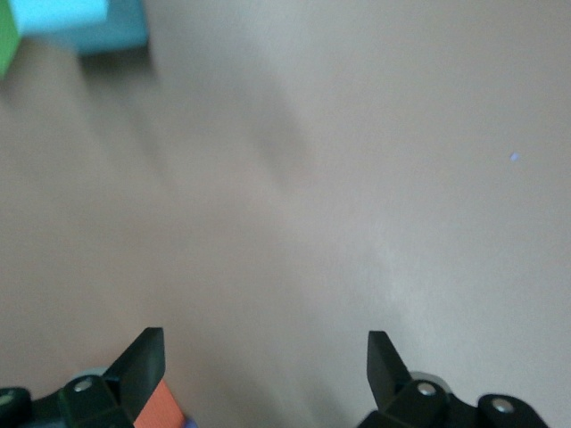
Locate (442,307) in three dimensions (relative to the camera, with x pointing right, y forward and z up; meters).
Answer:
(0.142, 0.317, -0.083)

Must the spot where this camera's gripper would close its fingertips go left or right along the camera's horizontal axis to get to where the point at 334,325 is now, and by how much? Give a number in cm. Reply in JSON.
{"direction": "right", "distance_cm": 5.3}

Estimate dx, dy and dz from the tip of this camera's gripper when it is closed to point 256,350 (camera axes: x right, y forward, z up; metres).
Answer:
(-0.020, 0.169, -0.066)

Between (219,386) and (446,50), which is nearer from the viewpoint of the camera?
(446,50)

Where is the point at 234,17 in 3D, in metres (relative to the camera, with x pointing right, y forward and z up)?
(-0.043, 0.270, 0.158)

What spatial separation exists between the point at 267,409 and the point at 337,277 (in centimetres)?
15.9

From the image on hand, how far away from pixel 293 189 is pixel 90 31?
7.62 inches

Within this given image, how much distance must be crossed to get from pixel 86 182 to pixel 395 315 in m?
0.304

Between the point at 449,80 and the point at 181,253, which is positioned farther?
the point at 181,253

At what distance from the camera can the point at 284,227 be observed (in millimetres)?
306

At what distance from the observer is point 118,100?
11.29 inches

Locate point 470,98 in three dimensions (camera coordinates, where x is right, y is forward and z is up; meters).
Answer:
(0.147, 0.277, 0.096)

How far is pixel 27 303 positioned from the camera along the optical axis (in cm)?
33.1

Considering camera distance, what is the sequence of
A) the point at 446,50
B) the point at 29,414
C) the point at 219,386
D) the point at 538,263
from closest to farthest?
the point at 29,414
the point at 446,50
the point at 538,263
the point at 219,386

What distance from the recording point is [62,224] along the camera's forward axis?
312mm

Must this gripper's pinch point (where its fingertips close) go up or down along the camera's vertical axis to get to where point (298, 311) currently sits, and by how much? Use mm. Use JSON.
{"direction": "down", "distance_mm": 25}

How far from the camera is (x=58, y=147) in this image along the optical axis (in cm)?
29.7

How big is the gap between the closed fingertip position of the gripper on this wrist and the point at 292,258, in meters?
0.150

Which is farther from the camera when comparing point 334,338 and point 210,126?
point 334,338

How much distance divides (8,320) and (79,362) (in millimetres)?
79

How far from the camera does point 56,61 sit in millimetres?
281

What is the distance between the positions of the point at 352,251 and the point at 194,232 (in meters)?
0.143

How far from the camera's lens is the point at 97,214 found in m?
0.309

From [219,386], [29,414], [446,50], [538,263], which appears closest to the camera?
[29,414]

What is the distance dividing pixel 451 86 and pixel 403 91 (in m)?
0.038

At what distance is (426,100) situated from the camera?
10.96 inches

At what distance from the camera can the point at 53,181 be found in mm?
304
